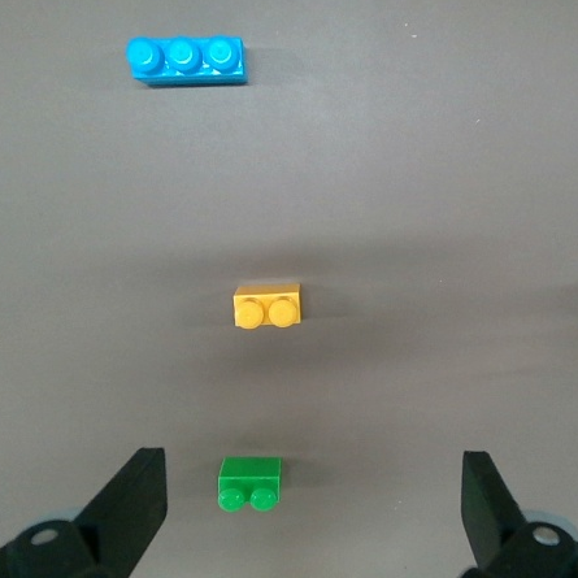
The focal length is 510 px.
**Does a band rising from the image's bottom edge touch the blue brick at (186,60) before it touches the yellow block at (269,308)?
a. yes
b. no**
b

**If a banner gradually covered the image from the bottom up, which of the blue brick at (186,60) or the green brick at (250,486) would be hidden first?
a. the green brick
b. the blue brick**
a

